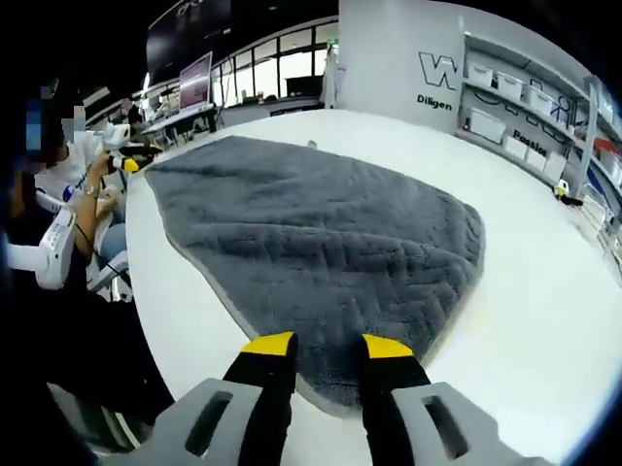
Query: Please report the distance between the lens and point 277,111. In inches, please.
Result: approx. 83.8 inches
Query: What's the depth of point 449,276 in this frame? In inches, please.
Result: approx. 5.7 inches
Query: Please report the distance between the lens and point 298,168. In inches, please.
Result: approx. 12.4 inches
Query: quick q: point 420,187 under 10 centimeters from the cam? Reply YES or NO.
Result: NO
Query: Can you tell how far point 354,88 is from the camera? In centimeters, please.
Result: approx. 225.2 centimeters
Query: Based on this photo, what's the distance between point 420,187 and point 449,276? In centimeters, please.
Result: approx. 17.2 centimeters
